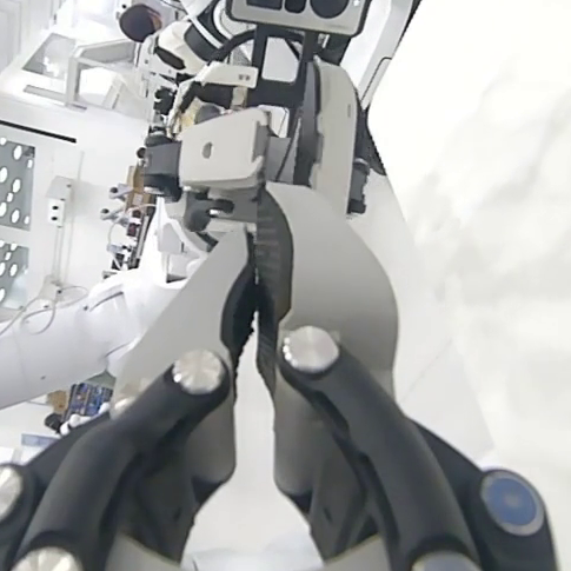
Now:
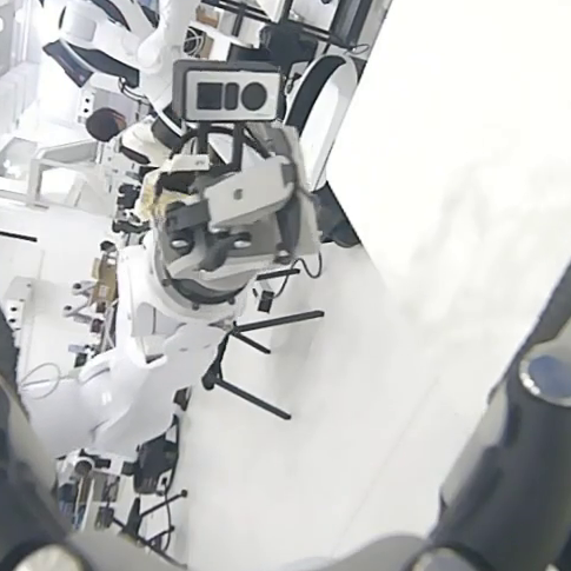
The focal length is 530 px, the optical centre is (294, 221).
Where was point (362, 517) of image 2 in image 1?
hidden
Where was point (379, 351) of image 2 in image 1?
[411, 283]
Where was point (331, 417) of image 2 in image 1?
hidden
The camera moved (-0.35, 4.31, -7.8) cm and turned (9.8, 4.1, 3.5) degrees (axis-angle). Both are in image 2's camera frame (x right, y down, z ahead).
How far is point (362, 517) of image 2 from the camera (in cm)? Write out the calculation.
In image 1: hidden, so can't triangulate
Estimated depth ~ 175.4 cm
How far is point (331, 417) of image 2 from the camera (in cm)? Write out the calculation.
In image 1: hidden, so can't triangulate
Estimated depth ~ 210.7 cm
